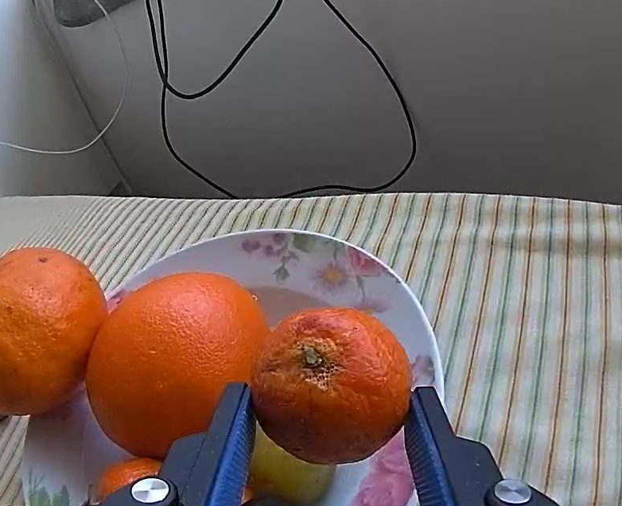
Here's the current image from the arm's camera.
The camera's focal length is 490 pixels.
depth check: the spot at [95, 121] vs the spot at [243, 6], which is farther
The spot at [95, 121] is the farther one.
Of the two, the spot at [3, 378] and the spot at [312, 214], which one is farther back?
My answer is the spot at [312, 214].
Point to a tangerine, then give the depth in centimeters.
[330, 397], 10.1 cm
